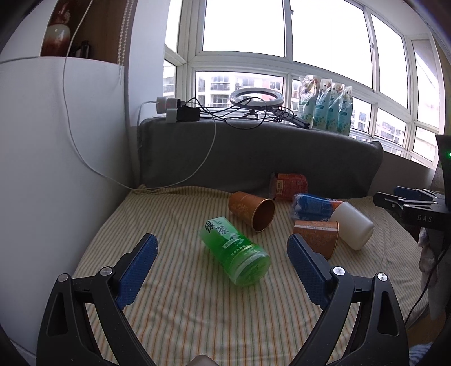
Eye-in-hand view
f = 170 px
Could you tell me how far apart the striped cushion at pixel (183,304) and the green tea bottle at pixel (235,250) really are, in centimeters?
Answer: 10.7 centimetres
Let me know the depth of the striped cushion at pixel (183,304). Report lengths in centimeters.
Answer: 19.4 centimetres
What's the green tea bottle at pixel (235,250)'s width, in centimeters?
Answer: 5.6 centimetres
